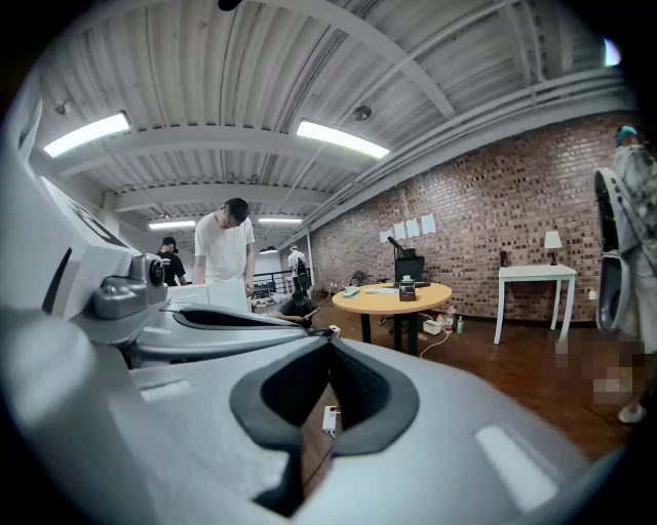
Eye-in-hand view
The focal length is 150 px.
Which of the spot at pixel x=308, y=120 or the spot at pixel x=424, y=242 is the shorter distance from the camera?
spot at pixel x=308, y=120
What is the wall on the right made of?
Brick
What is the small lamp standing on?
The white table
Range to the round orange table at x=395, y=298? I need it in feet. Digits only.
3.4
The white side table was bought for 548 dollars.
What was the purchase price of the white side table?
548 dollars
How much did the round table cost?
Can't tell from the photo
